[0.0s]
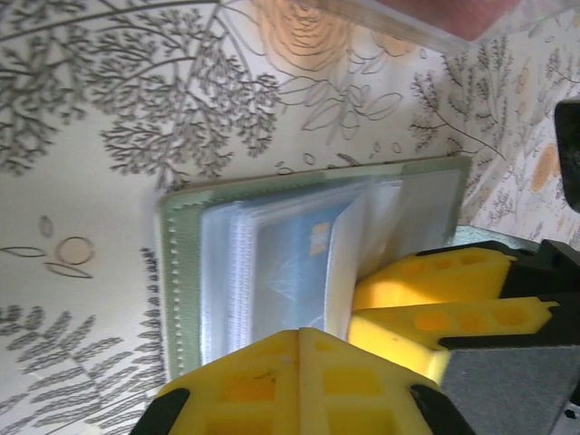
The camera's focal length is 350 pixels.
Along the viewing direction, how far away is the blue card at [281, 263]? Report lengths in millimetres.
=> 116
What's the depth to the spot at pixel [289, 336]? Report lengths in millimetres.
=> 85
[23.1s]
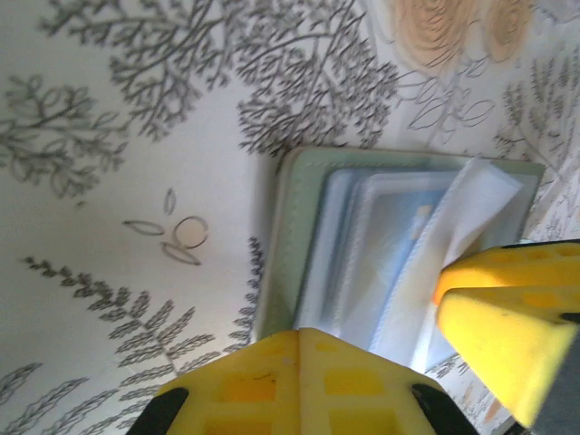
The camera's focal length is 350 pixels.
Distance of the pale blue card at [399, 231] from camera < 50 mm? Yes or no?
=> No
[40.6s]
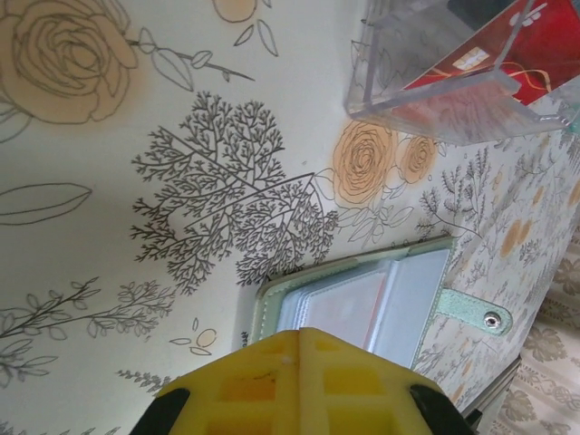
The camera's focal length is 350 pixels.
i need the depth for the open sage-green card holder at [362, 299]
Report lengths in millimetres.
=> 164
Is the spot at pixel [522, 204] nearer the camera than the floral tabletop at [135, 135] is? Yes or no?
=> No
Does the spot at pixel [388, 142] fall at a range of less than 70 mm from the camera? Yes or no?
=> No
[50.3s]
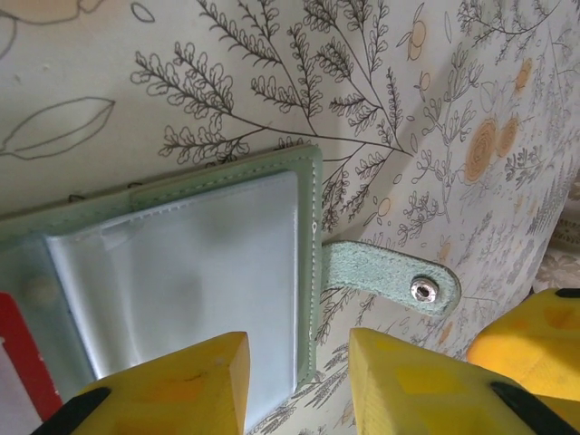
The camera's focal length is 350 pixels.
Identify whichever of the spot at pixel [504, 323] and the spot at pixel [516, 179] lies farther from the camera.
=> spot at pixel [516, 179]
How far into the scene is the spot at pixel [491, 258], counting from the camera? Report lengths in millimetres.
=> 317
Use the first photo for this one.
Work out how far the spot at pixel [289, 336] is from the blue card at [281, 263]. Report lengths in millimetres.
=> 34
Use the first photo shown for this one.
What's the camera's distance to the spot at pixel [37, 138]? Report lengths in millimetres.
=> 70
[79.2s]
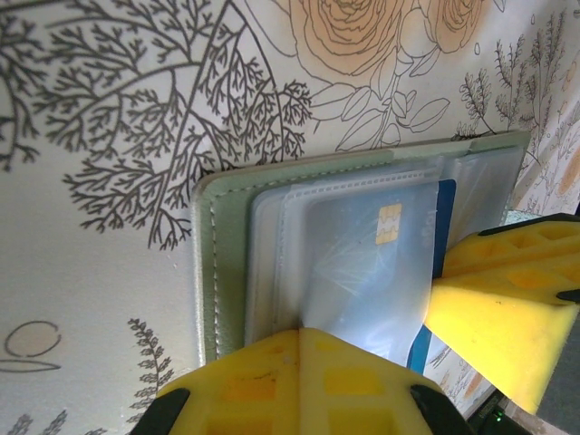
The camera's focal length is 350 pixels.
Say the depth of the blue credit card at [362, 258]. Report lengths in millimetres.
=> 96
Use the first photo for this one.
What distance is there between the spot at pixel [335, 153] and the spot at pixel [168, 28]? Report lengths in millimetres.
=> 66
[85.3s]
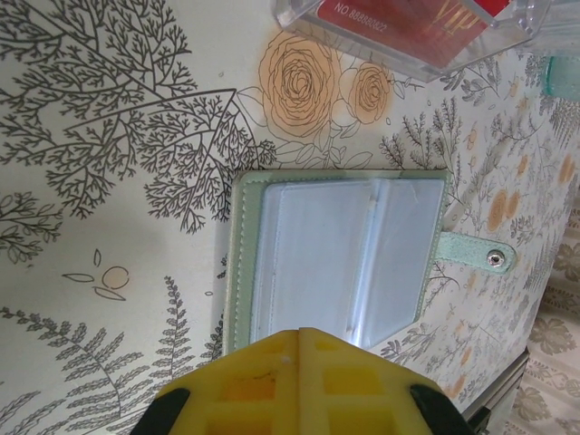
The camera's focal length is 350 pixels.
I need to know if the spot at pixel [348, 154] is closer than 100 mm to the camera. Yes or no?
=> No
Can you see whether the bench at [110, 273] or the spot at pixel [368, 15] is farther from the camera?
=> spot at pixel [368, 15]
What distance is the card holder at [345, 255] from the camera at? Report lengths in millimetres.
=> 163
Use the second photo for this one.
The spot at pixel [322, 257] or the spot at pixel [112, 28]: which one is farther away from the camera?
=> spot at pixel [322, 257]
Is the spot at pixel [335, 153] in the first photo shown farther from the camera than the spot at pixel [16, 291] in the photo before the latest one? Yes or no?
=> Yes
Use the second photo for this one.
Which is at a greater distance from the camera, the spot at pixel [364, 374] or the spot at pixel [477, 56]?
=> spot at pixel [477, 56]
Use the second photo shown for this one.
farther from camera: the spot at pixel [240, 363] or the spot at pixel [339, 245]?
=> spot at pixel [339, 245]
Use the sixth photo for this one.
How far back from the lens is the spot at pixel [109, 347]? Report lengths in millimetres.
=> 107
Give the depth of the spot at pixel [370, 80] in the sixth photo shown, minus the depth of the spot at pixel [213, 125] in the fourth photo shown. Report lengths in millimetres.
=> 66
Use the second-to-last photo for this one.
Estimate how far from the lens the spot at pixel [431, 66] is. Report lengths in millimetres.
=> 99
